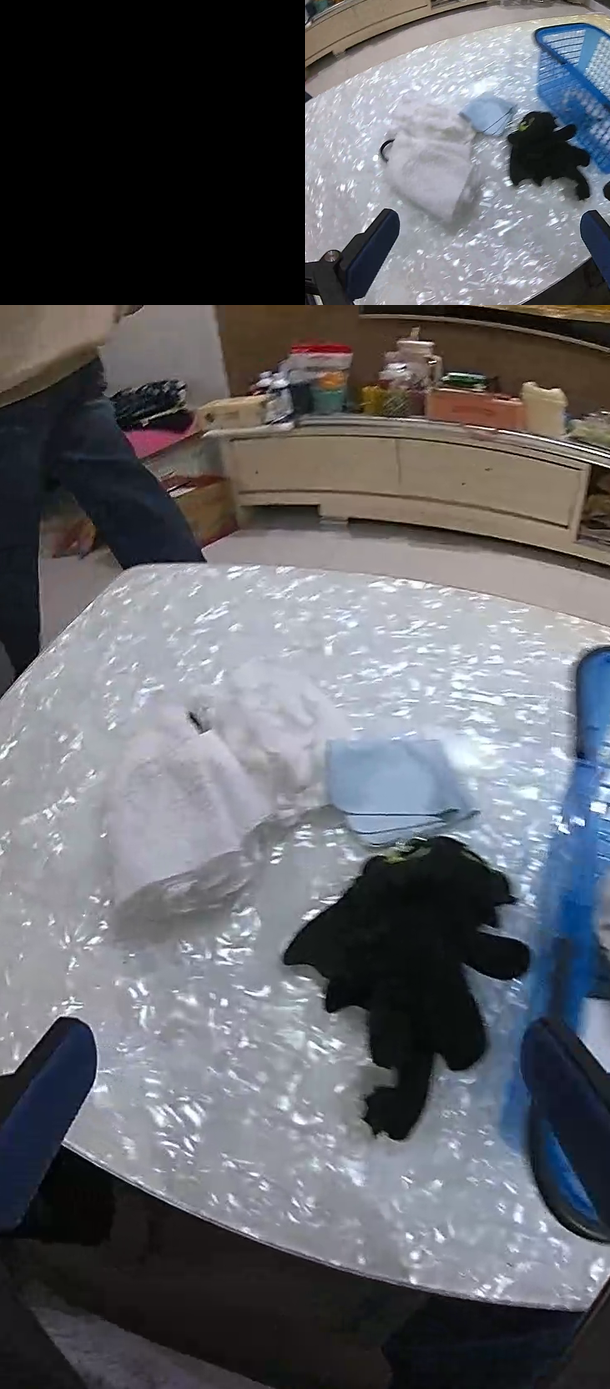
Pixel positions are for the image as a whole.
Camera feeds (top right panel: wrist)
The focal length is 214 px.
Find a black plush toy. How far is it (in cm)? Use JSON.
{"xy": [541, 151], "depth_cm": 30.8}
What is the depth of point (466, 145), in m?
0.317
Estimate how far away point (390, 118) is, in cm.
38.4
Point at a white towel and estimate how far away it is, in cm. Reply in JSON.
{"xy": [432, 165], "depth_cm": 29.6}
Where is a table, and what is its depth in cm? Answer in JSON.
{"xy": [450, 262], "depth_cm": 25.9}
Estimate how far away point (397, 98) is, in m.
0.411
